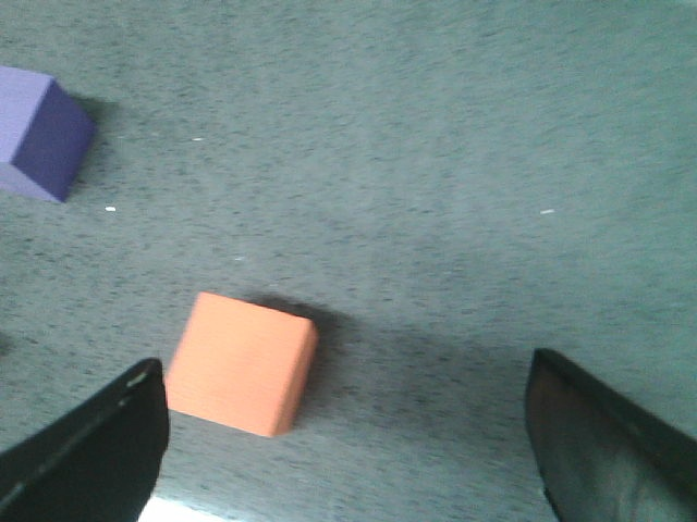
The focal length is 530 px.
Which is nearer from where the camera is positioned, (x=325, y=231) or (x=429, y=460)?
(x=429, y=460)

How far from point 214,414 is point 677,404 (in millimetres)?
270

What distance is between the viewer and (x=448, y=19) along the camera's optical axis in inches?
16.26

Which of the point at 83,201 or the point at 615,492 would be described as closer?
the point at 615,492

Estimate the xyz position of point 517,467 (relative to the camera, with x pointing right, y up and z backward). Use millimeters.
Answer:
(100, -126, -312)

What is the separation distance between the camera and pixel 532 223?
360mm

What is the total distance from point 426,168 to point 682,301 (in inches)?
7.22

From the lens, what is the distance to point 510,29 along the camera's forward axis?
40.9cm

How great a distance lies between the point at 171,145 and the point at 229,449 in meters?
0.209

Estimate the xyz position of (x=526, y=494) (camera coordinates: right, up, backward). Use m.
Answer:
(0.103, -0.140, -0.307)

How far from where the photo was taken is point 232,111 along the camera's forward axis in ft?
1.277

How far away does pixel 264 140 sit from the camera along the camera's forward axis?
0.382 meters

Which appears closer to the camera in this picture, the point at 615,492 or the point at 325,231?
the point at 615,492

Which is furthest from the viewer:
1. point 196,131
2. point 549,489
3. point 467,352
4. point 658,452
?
point 196,131

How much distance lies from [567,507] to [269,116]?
0.335 m

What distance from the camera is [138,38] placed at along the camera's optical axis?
1.339ft

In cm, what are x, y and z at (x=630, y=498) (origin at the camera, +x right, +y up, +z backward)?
(4.2, -3.7, -8.0)

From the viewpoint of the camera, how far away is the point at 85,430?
85 millimetres

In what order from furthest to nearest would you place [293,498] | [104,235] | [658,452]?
[104,235]
[293,498]
[658,452]

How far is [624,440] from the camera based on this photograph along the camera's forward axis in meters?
0.081

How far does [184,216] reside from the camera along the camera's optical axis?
0.363 m

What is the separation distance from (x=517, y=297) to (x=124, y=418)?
290 millimetres

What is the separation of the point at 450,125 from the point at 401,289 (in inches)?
5.00
